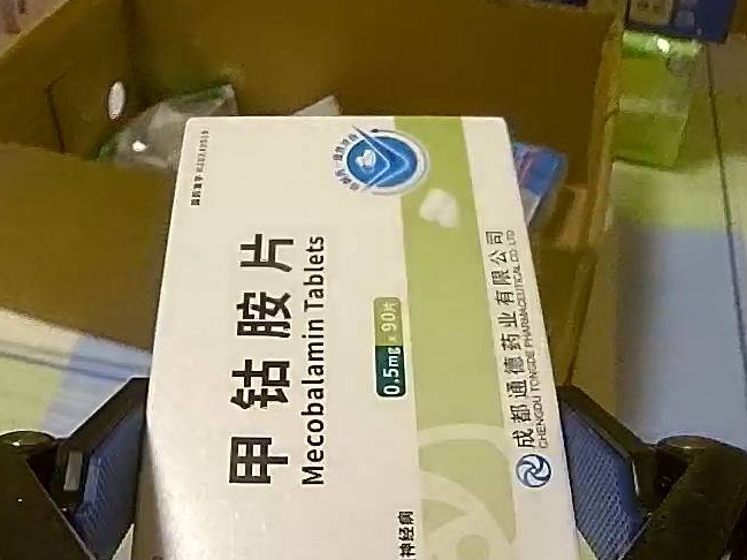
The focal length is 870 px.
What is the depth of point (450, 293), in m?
0.140
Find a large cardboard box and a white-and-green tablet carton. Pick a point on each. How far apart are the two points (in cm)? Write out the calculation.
Large cardboard box: at (59, 231), depth ≈ 41.0 cm
White-and-green tablet carton: at (353, 417), depth ≈ 12.5 cm
Difference across the image ≈ 14.7 cm
Depth difference = 41.0 − 12.5 = 28.5 cm
Total distance = √(difference across the image² + depth difference²) = √(14.7² + 28.5²) = 32.1 cm
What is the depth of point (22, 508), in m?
0.079
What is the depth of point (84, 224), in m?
0.401
